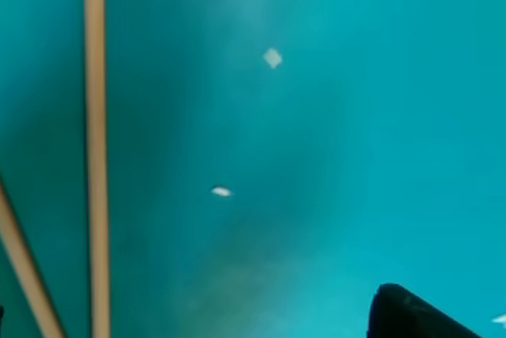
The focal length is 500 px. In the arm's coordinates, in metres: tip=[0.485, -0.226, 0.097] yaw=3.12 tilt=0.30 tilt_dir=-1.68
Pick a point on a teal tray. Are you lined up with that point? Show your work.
Teal tray: at (384, 33)
Going straight down, the gripper lands at: (174, 180)
Error right in the image ≈ 0.074 m
Error up in the image ≈ 0.055 m
Image right, in the arm's axes = (cos(yaw), sin(yaw)) = (cos(3.12), sin(3.12)) = (-1.000, 0.022)
Image up, in the arm's axes = (-sin(yaw), cos(yaw)) = (-0.022, -1.000)
Move = error right · image right + error up · image up = 0.074 · (-1.000, 0.022) + 0.055 · (-0.022, -1.000) = (-0.075, -0.053) m
Target = tip + move = (0.485, -0.226) + (-0.075, -0.053) = (0.410, -0.279) m
Distance to move = √((-0.075)² + (-0.053)²) = 0.092 m
Lined up (within 0.02 m)? 0.092 ≥ 0.02, so no
